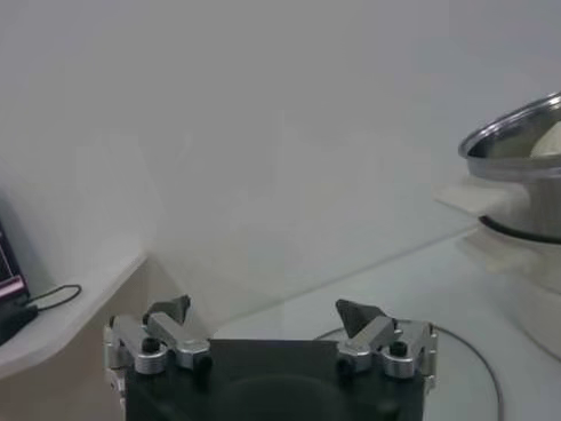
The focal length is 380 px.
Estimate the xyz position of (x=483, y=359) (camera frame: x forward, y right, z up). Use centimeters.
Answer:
(42.3, 21.9, -16.2)

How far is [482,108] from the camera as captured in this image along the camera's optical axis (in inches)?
27.00

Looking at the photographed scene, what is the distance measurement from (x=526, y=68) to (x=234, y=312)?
26.90 inches

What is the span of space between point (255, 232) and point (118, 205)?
0.904ft

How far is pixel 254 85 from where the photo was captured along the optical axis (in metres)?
0.673

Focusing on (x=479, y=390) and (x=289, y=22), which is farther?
(x=289, y=22)

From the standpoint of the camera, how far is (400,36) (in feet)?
2.163

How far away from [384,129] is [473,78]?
16.7 cm

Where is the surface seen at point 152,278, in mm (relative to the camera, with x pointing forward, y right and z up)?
(750, -263, -139)

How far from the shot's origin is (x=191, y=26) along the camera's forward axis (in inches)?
25.58

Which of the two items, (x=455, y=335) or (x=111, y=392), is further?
(x=111, y=392)

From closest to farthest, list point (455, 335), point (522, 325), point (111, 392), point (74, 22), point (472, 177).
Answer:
point (472, 177)
point (522, 325)
point (455, 335)
point (74, 22)
point (111, 392)

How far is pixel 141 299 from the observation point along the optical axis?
0.758 m

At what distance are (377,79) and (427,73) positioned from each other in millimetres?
85

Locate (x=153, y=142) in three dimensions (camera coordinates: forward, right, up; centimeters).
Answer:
(69.2, -23.9, 12.7)

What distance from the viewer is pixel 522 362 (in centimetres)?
40.5

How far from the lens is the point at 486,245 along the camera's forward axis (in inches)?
15.21

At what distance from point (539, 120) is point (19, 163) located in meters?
0.845

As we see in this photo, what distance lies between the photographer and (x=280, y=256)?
74.2 centimetres

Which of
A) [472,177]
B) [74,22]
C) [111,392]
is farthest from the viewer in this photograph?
[111,392]

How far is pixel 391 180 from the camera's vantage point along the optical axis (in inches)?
28.04

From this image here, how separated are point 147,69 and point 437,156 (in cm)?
54.3
